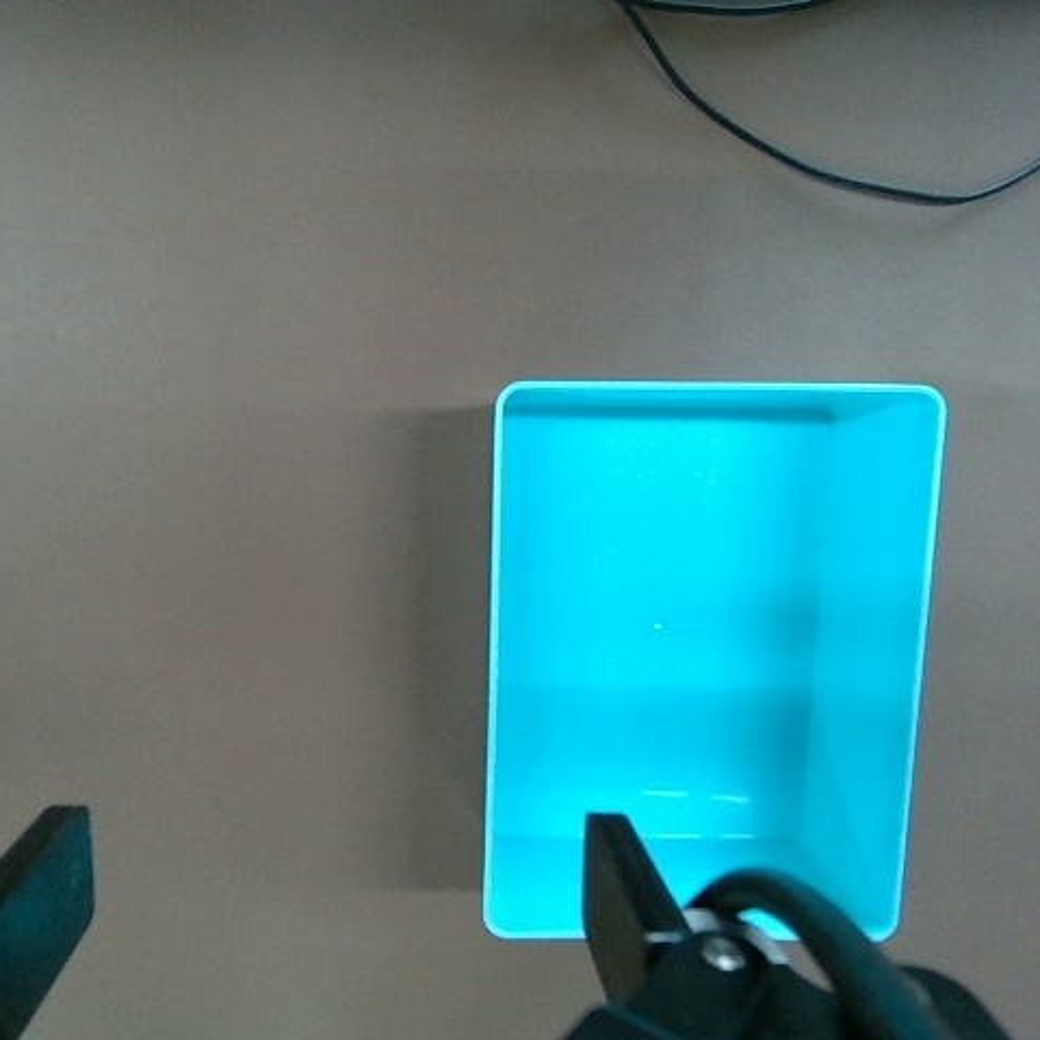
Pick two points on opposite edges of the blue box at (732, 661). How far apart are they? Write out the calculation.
Actual size ≈ 25.4 cm
Edges: (489, 656), (922, 666)
Size in pixels = sqrt((922 - 489)^2 + (666 - 656)^2) = 433 px
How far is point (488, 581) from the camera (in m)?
0.56
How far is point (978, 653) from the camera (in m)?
0.56
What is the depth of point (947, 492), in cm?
55.0
